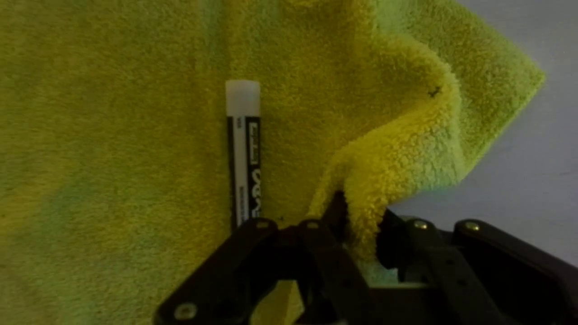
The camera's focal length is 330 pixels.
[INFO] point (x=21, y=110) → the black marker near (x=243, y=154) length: 14.2 centimetres
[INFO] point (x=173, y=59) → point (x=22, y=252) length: 15.8 centimetres
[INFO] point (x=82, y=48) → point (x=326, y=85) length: 14.2 centimetres
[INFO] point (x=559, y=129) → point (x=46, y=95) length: 29.0 centimetres
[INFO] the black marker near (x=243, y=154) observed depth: 17.6 centimetres
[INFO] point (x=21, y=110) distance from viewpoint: 20.0 centimetres
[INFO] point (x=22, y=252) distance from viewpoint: 21.1 centimetres
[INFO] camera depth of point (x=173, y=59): 18.8 centimetres
